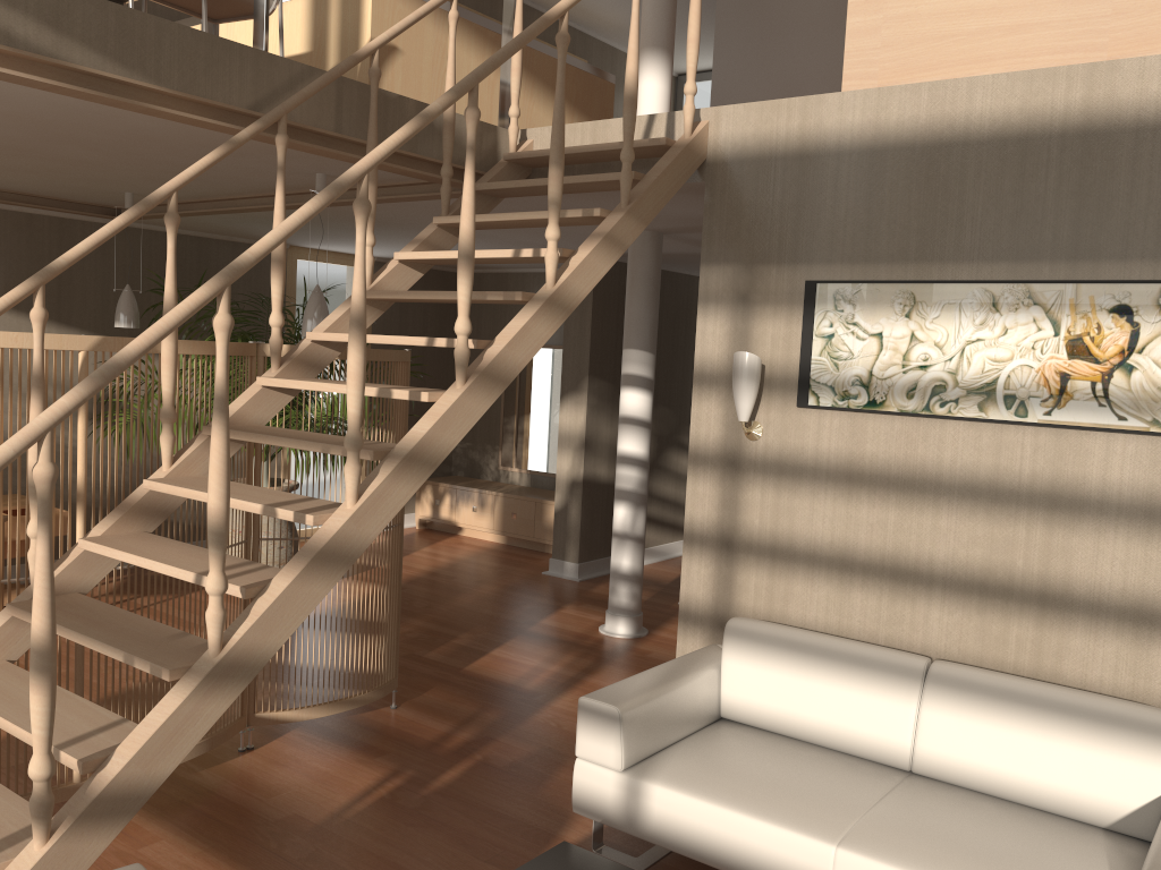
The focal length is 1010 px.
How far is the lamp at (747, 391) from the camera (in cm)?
396.9
